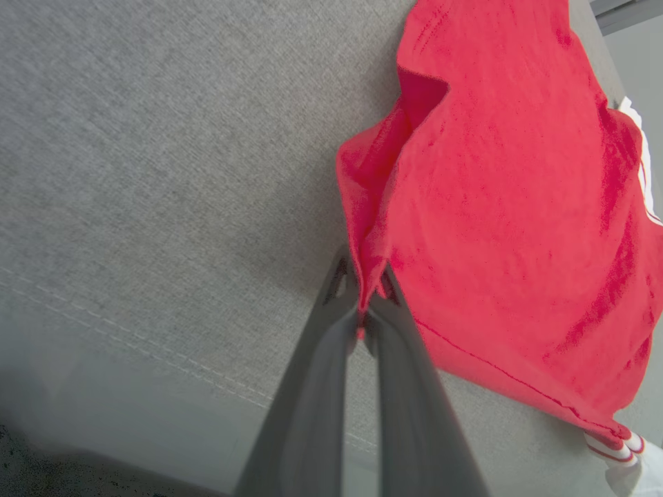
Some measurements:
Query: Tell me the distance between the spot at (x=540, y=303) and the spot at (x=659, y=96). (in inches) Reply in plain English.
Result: Going straight from the spot at (x=540, y=303) to the spot at (x=659, y=96) covers 29.7 in.
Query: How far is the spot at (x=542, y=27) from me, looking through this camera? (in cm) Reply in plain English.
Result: Seen from the camera, the spot at (x=542, y=27) lies at a depth of 23.8 cm.
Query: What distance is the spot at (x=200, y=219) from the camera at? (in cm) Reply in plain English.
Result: The spot at (x=200, y=219) has a depth from the camera of 14.3 cm.
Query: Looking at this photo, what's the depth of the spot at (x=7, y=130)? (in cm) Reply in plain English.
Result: The estimated depth of the spot at (x=7, y=130) from the camera is 11.4 cm.
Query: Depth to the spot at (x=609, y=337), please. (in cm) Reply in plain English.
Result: In this image, the depth of the spot at (x=609, y=337) is roughly 29.8 cm.
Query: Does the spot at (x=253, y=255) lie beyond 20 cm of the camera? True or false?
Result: False
